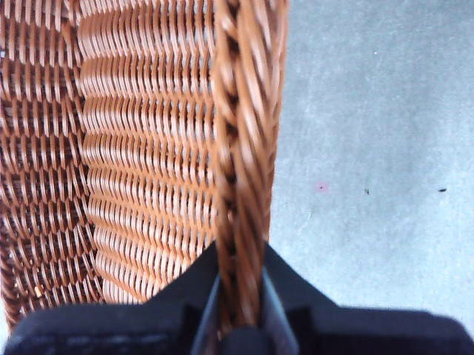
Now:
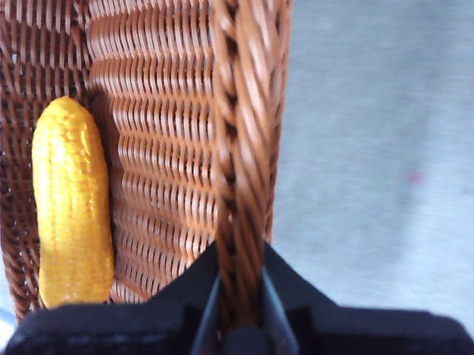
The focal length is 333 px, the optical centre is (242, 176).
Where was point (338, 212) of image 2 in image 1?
hidden
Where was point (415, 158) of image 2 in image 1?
[318, 171]
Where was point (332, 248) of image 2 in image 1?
hidden
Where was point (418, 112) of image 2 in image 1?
[312, 131]
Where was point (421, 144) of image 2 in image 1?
[320, 158]
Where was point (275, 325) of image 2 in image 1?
on the gripper
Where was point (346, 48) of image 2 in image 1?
hidden
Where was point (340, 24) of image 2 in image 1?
hidden
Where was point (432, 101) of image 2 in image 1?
[321, 120]
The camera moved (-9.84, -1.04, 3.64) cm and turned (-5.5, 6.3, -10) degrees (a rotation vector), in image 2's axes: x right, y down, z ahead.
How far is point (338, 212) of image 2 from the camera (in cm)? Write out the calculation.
In image 1: hidden, so can't triangulate
Depth by eye ≈ 28.3 cm
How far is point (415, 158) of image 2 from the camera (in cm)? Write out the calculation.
In image 1: (318, 171)
Lens distortion: small
With the camera's turn undone = (318, 171) rotated by (5.5, -6.3, 10) degrees = (283, 149)
Disparity in x = 283 − 415 = -132 px
Pixels from centre = 283 − 242 = 41 px
Depth = (focal length × move right − pixels from centre × move ahead) ÷ disparity = (333 × (-9.84) − 41 × 3.64) ÷ (-132) = (-3276.72 − 149.24) ÷ (-132) = -3425.96 ÷ (-132) = 26.0 cm
